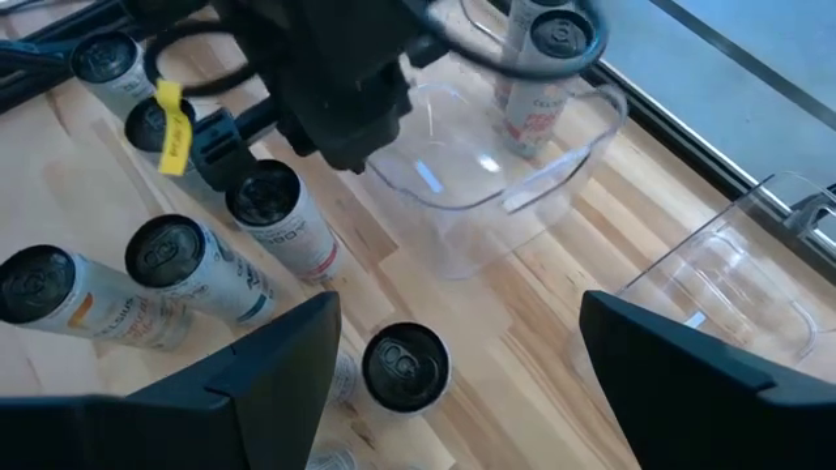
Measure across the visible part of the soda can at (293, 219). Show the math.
Physical size ≈ 5.3 cm
Edges: (265, 248), (312, 201)
Apparent size = √((312 − 265)² + (248 − 201)²) = 66 px
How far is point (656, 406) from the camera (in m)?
0.077
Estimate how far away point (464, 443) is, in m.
0.384
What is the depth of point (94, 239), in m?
0.457
